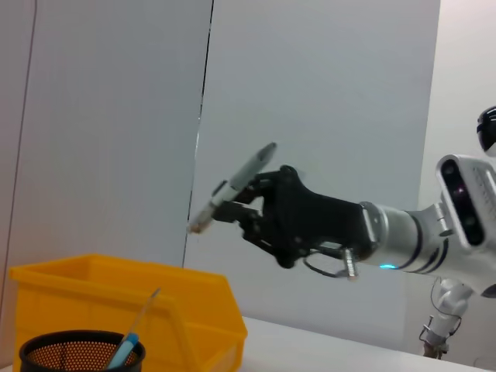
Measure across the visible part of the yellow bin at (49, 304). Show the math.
Real size ≈ 24.6 cm
Edge pixels: (17, 297), (245, 331)
Size in the image = √((245 − 17)² + (331 − 297)²) = 231 px
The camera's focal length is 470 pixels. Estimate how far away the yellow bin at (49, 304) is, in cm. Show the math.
Depth = focal length × real size ÷ size in the image = 470 × 24.6 ÷ 231 = 50.1 cm
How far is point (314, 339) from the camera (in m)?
0.753
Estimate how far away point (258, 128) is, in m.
0.871
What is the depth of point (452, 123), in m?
2.432
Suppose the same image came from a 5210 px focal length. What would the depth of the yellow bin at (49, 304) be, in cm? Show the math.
Depth = focal length × real size ÷ size in the image = 5210 × 24.6 ÷ 231 = 554.8 cm
